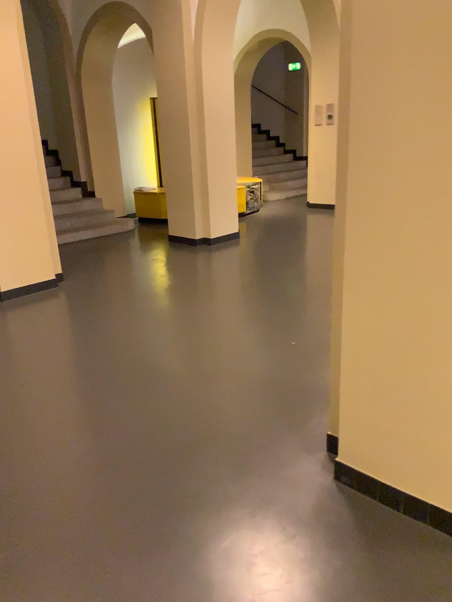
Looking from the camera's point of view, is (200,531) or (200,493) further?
(200,493)

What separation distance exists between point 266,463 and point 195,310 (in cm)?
201

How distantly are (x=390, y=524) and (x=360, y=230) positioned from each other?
1073mm

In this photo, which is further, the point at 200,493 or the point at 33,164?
the point at 33,164

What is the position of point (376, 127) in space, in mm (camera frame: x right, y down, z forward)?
(481, -532, 1580)

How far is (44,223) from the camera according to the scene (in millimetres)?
4723

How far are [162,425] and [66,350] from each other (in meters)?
1.23

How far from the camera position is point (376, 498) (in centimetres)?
192

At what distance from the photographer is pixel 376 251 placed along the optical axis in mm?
1683

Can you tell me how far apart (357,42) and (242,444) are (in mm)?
1713

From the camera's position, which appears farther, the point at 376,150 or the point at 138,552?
the point at 138,552

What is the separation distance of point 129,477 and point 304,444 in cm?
80

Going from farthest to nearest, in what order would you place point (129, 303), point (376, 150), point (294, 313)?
1. point (129, 303)
2. point (294, 313)
3. point (376, 150)

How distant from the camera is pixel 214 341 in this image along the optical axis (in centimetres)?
347

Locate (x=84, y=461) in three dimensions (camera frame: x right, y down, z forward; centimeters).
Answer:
(-63, 75, 224)

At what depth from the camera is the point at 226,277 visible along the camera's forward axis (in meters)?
4.83

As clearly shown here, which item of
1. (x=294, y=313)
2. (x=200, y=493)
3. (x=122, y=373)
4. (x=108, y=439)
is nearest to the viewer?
(x=200, y=493)

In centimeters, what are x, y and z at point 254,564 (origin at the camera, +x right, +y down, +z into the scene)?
(10, 91, 168)

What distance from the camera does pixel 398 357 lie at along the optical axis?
1.72 meters

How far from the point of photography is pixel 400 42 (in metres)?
1.45

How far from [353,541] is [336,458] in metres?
0.35

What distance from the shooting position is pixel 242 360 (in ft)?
10.4

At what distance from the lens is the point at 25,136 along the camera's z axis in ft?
14.4
